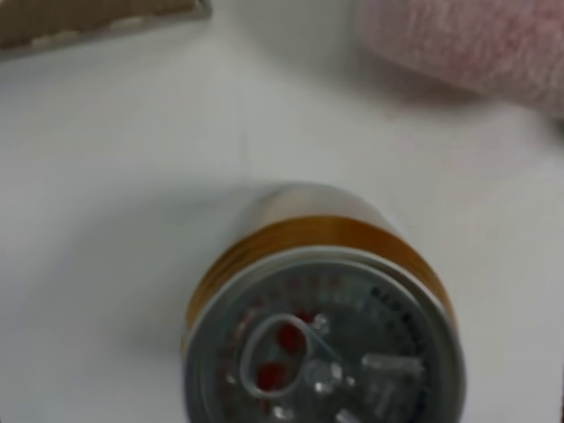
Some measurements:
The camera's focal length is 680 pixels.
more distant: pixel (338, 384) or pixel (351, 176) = Pixel (351, 176).
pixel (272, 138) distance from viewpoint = 24.3 cm.
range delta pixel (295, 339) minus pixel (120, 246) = -9.7 cm.
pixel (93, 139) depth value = 24.7 cm.
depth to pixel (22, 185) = 25.0 cm.
